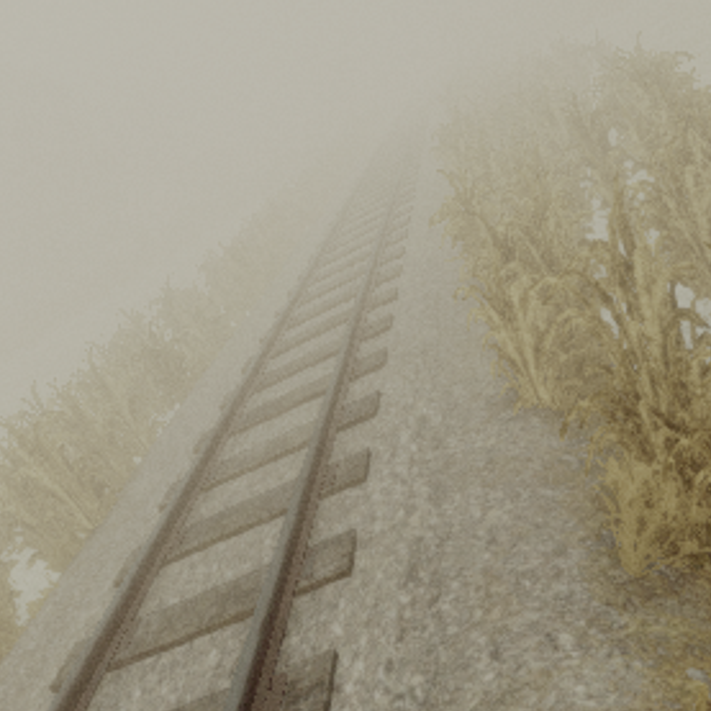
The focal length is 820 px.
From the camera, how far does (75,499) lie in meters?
9.79

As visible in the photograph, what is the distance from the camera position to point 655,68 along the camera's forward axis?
12.3 metres

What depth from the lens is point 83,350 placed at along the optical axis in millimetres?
34519

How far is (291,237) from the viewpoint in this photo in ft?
80.7

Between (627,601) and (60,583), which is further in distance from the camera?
(60,583)

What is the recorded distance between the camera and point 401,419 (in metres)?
7.48

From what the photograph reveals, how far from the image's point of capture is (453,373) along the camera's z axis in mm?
8214

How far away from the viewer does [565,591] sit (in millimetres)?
4657

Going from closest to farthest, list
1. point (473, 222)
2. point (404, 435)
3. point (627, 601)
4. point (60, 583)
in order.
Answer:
point (627, 601) < point (404, 435) < point (60, 583) < point (473, 222)

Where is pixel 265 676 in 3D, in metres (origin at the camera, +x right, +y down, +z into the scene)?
(-0.53, 1.82, 4.87)

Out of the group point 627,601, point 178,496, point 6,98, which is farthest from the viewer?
point 6,98

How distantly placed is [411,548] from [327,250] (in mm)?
12227

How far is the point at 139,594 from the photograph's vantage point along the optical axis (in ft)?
22.0

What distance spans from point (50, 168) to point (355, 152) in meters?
20.6

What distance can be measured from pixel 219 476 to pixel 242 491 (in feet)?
2.01

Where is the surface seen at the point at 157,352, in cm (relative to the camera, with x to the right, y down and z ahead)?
(-341, -9, 1404)

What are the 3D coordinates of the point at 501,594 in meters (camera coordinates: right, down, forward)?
(0.83, 1.34, 4.84)

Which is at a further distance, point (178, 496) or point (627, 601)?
point (178, 496)

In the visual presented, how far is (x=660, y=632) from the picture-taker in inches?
169

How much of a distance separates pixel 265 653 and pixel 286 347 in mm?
6890

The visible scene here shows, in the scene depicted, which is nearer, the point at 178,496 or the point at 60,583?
the point at 178,496
